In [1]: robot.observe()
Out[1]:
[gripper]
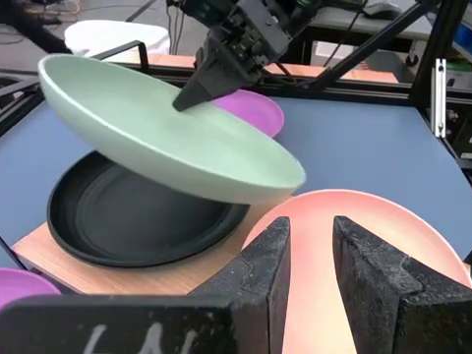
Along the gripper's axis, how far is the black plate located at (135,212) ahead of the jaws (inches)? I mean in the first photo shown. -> Approx. 7.7 in
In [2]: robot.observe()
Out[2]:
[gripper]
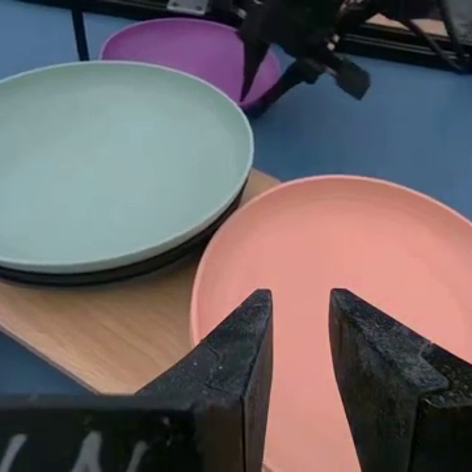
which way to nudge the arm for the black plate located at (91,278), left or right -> Left
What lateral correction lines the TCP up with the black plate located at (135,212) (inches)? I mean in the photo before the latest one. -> Left 6.4 in
